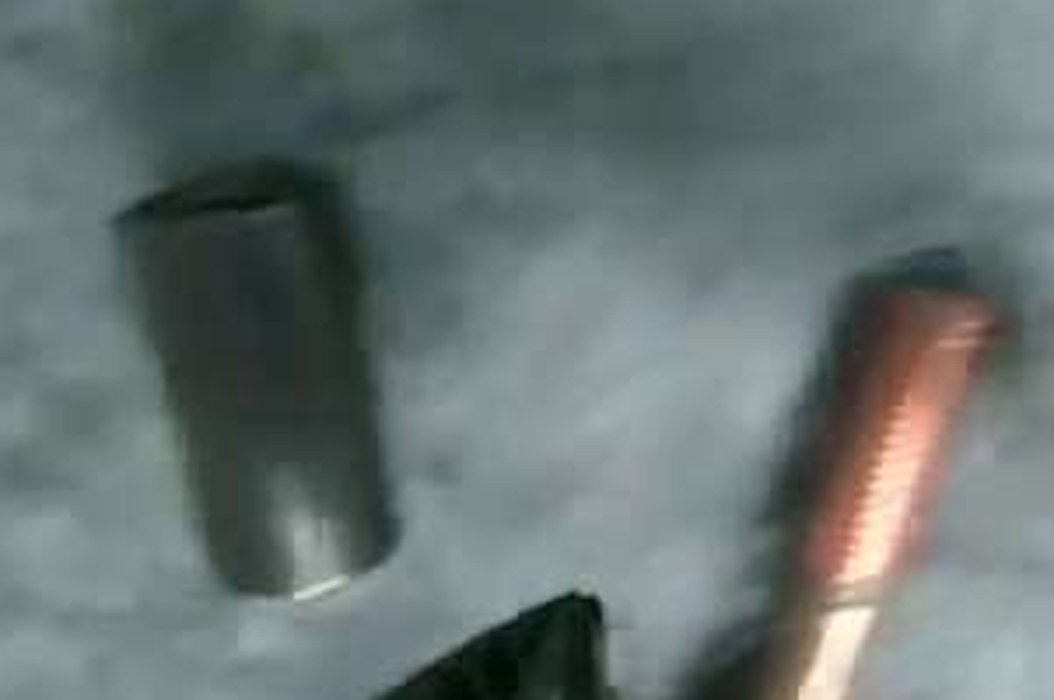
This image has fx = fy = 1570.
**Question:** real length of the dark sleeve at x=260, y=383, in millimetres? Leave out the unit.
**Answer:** 37

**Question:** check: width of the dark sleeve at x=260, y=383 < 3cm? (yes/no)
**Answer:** yes

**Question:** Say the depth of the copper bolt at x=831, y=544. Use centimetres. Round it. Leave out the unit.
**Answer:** 14

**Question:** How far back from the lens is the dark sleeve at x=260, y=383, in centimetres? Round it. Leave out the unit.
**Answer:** 13

